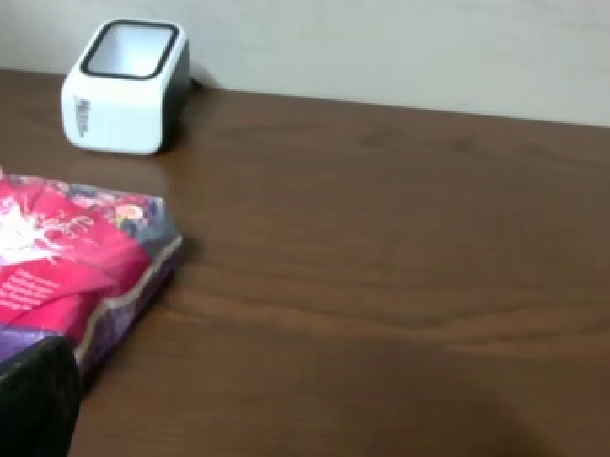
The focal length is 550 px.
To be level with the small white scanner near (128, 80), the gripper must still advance 382 millimetres.
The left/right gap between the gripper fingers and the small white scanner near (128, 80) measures 184 millimetres to the left.
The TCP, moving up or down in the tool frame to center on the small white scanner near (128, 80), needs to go 45 millimetres down.
